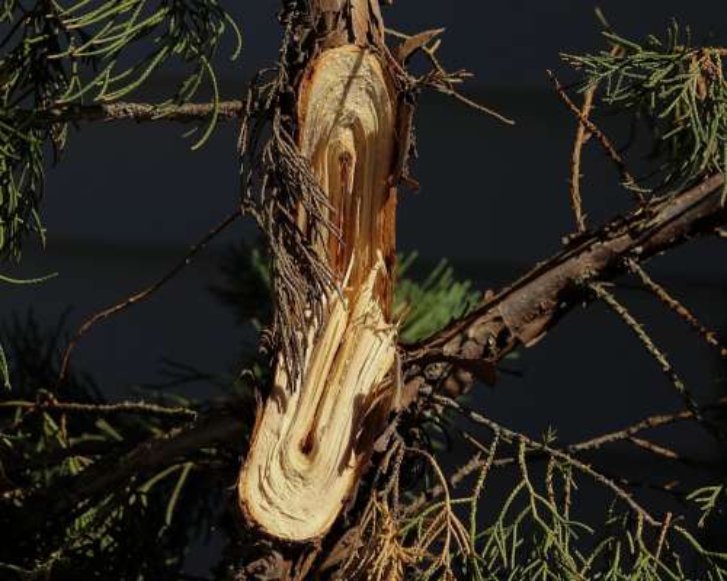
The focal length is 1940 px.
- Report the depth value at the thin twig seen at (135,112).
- around 28.3 inches
